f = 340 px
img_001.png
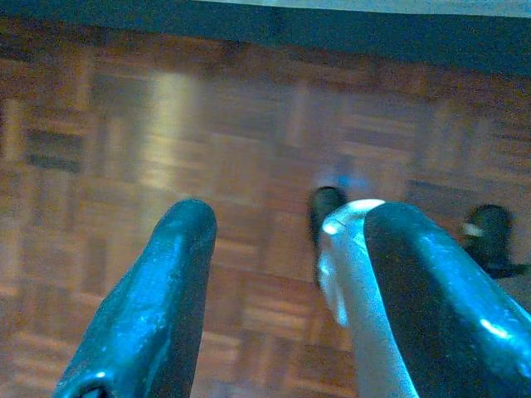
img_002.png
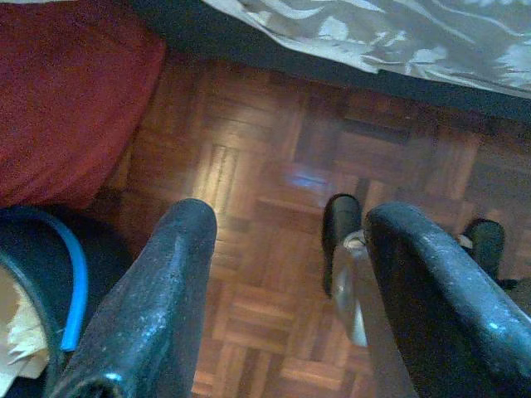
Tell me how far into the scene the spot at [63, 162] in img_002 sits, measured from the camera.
About 0.482 meters from the camera.
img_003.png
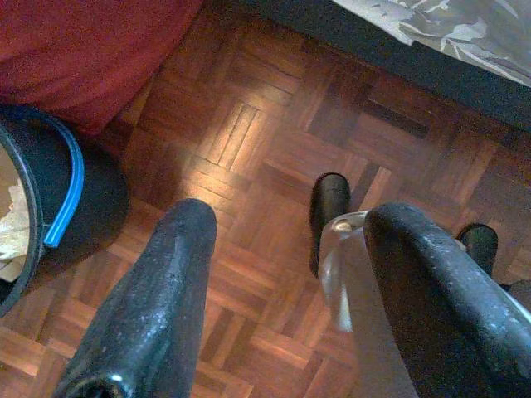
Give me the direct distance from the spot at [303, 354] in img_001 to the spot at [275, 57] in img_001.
Approximately 0.608 meters.
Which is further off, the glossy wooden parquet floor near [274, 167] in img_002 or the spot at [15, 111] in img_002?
The glossy wooden parquet floor near [274, 167] in img_002.
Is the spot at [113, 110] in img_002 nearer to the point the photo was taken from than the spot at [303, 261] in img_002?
yes
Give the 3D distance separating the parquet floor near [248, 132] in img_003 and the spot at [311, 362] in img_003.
Just about 0.474 meters.
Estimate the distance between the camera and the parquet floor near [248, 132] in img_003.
About 0.623 meters.
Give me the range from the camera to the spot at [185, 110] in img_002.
It's about 0.631 meters away.
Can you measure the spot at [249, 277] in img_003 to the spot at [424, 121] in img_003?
That's roughly 0.442 meters.
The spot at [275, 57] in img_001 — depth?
It's roughly 0.628 meters from the lens.
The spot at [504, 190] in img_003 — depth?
0.618 meters from the camera.
